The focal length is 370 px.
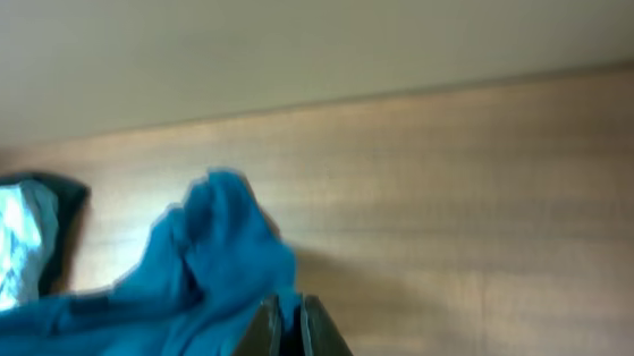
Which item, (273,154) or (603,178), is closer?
(603,178)

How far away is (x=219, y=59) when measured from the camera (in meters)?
0.536

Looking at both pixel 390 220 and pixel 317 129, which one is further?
pixel 317 129

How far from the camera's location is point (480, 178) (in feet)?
1.770

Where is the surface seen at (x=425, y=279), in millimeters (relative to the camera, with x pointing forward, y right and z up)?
(507, 147, -138)

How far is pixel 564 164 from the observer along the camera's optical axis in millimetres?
517

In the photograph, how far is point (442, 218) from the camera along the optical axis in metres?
0.532

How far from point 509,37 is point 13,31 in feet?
2.192

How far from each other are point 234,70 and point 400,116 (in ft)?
0.908

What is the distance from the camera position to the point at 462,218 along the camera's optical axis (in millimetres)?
525

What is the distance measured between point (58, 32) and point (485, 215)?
0.638 meters

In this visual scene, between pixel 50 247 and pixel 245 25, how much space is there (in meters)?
0.562

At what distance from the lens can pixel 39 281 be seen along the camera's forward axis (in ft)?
2.084

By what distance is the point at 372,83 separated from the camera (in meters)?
0.595

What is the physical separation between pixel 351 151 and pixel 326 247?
0.534 ft

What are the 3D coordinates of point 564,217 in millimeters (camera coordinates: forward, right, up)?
(493, 321, -51)

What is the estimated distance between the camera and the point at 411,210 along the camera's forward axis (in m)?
0.548

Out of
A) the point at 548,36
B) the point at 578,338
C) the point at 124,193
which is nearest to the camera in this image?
the point at 578,338

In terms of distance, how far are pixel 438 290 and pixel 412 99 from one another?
304mm

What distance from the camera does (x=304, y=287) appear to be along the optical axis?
0.545 meters

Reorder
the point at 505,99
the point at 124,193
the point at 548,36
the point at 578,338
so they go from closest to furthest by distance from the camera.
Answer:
the point at 578,338 < the point at 548,36 < the point at 505,99 < the point at 124,193

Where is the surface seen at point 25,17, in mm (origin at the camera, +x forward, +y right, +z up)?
(451, -378, 209)

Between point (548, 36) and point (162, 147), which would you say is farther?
point (162, 147)
